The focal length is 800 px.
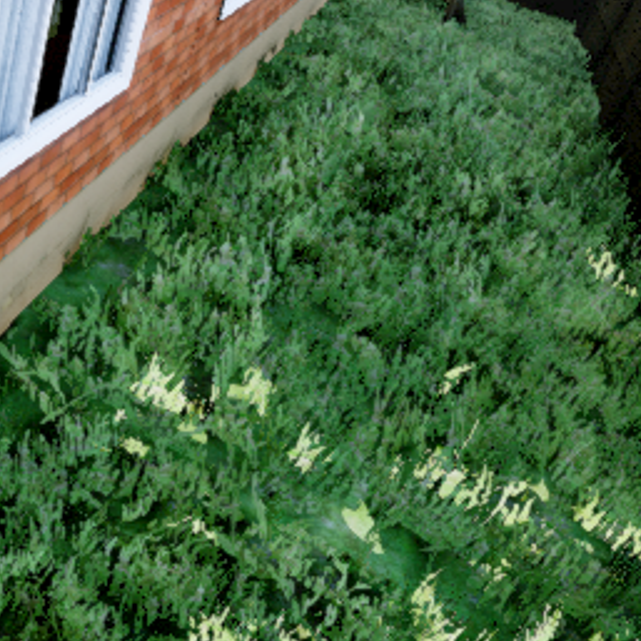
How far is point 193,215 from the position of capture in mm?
6737

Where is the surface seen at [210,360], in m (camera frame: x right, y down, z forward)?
(-0.77, 0.25, 5.49)

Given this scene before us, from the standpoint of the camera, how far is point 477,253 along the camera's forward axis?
8.02 m

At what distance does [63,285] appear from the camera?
5612 mm

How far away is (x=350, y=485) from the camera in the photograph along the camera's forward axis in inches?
209

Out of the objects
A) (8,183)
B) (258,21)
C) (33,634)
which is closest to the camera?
(33,634)

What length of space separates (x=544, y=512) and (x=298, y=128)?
182 inches

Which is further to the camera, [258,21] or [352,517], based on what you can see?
[258,21]

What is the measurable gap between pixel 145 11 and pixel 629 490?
467 centimetres

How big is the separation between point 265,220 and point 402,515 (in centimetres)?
278

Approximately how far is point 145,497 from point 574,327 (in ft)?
15.6

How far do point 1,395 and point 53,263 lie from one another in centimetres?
115

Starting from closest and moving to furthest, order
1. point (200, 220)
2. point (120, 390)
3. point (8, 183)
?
point (8, 183) → point (120, 390) → point (200, 220)

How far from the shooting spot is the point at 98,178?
556cm

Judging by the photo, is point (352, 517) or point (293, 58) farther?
point (293, 58)

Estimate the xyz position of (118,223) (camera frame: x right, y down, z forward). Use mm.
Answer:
(-1697, -812, 6458)

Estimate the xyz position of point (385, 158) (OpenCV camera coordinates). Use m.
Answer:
(0.61, -1.68, 8.28)

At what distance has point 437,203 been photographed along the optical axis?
8134mm

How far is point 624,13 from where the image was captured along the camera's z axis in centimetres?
1446

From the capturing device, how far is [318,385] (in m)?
5.90

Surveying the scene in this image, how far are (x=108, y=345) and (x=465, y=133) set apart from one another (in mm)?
6937

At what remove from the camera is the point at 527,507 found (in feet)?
18.1

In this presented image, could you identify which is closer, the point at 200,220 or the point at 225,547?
the point at 225,547
